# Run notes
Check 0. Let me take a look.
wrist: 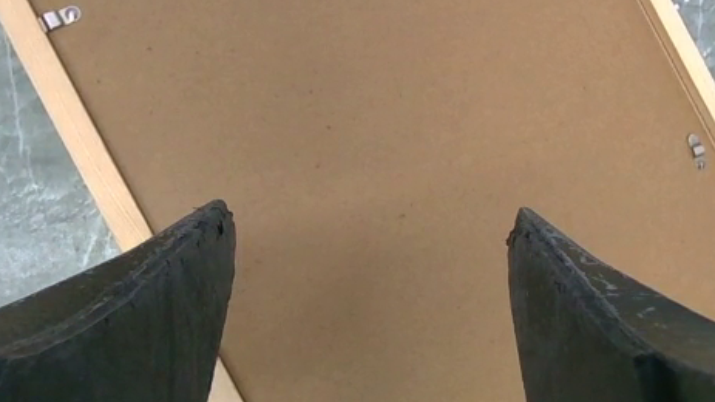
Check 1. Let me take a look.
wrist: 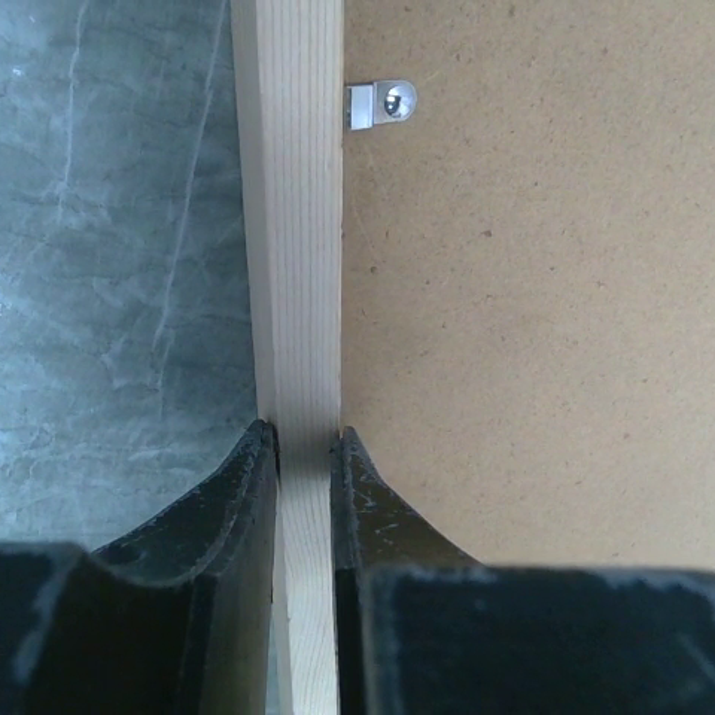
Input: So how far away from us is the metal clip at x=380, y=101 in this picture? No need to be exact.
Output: Roughly 0.12 m.
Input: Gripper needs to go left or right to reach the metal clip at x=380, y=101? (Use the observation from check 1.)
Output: Confirmed: right.
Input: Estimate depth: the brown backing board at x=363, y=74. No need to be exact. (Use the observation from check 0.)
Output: About 0.35 m.
